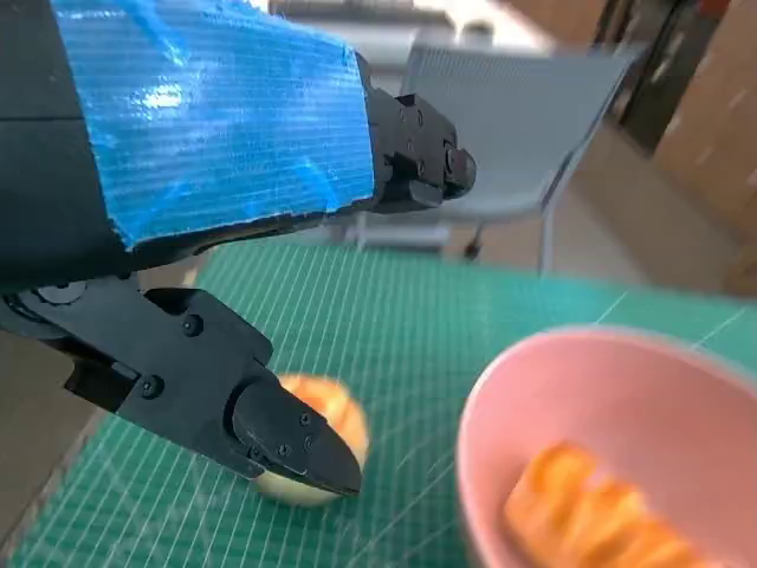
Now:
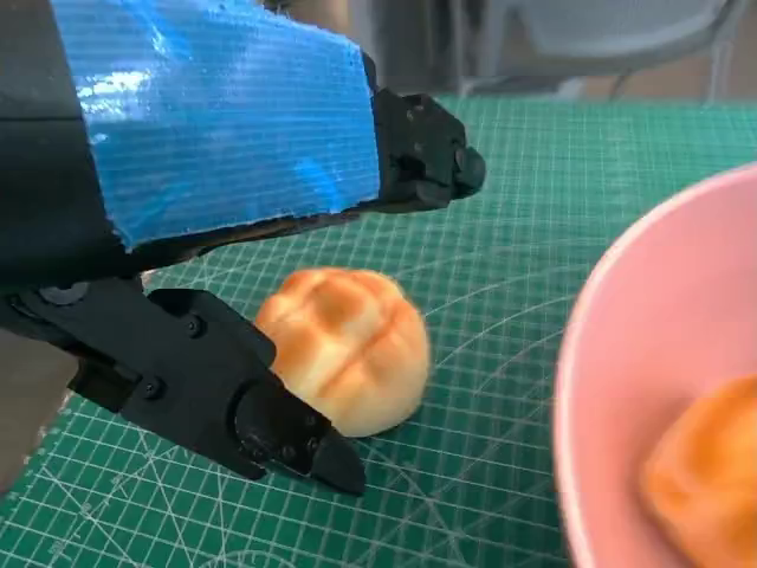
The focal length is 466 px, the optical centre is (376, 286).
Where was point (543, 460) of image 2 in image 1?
[443, 514]
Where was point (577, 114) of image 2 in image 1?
[453, 275]
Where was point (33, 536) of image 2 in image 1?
out of view
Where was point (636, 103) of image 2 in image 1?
[489, 272]
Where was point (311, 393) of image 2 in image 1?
hidden
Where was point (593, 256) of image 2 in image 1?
[466, 376]
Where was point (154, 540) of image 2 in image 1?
out of view
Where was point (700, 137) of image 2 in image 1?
[527, 300]
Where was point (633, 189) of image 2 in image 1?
[489, 332]
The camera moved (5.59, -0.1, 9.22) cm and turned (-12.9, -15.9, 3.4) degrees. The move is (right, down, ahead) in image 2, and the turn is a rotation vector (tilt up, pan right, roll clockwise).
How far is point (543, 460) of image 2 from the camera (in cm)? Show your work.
In image 1: (443, 514)
Lens distortion: small
Without the rotation = (443, 514) rotated by (12.9, 15.9, -3.4) degrees = (584, 400)
Disparity in y = 400 - 460 = -60 px
Pixels from centre = 400 - 286 = 114 px
Depth = (focal length · move down - pixels from centre · move ahead) / disparity = (466 · (-0.1) - 114 · 9.22) / (-60) = (-46.6 - 1051.08) / (-60) = -1097.68 / (-60) = 18.3 cm
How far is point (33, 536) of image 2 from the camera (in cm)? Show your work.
In image 1: out of view, so can't triangulate
Estimated depth ≈ 18.7 cm
